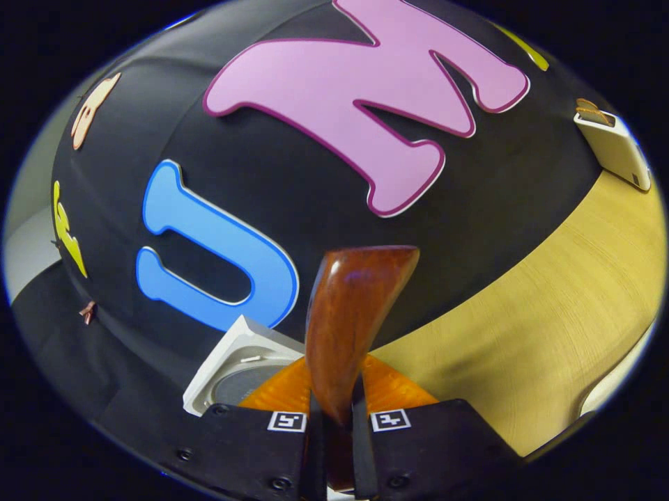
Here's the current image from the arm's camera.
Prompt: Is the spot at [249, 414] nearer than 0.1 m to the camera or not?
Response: Yes.

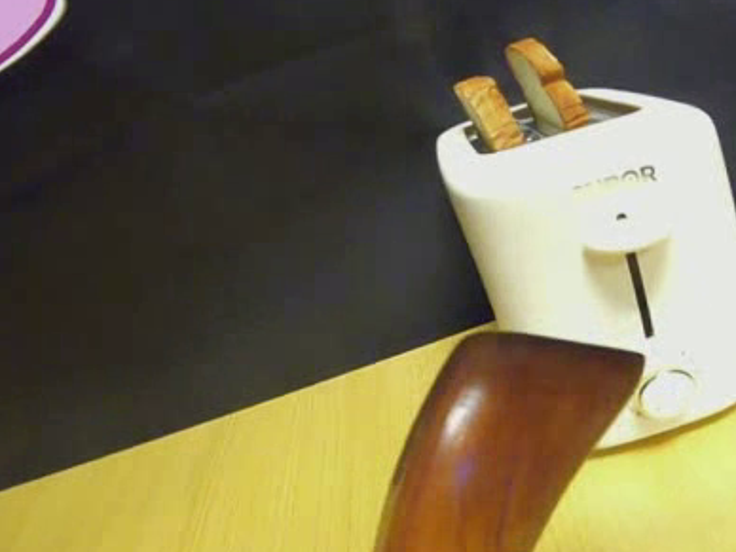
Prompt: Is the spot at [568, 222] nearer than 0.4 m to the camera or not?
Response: Yes.

